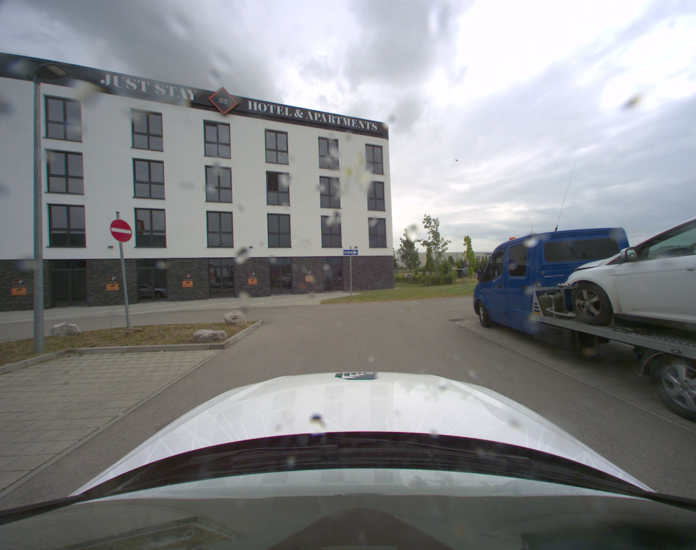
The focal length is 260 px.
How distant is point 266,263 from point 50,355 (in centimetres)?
1450

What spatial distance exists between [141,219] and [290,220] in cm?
957

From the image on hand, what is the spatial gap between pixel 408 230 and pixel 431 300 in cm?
2069

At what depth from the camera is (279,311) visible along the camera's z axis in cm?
1081

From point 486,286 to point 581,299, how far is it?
289 cm

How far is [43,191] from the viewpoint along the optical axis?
5.29 m

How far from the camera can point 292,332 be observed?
694cm

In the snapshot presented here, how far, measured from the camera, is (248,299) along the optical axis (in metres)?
17.2

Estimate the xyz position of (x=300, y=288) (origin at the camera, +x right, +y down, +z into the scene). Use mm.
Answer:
(-4022, 1139, 20143)

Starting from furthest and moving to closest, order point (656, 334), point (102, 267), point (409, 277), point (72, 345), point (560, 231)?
1. point (409, 277)
2. point (102, 267)
3. point (72, 345)
4. point (560, 231)
5. point (656, 334)

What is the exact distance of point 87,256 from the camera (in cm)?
1587

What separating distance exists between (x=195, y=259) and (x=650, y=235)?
2053 cm

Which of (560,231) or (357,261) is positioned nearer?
(560,231)

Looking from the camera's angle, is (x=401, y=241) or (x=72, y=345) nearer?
(x=72, y=345)

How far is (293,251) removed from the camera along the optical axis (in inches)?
788

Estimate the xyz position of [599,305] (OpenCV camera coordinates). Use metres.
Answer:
(3.50, 0.44, 3.69)

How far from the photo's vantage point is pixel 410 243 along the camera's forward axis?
32014 mm

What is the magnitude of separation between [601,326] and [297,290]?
18172 millimetres

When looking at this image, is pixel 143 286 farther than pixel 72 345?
Yes

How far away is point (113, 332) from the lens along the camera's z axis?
281 inches

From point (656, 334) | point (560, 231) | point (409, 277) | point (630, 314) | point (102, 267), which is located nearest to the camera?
point (656, 334)

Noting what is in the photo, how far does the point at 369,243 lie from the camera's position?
22183 millimetres

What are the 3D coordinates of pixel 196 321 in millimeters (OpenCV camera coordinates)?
(-5465, 1654, 9115)
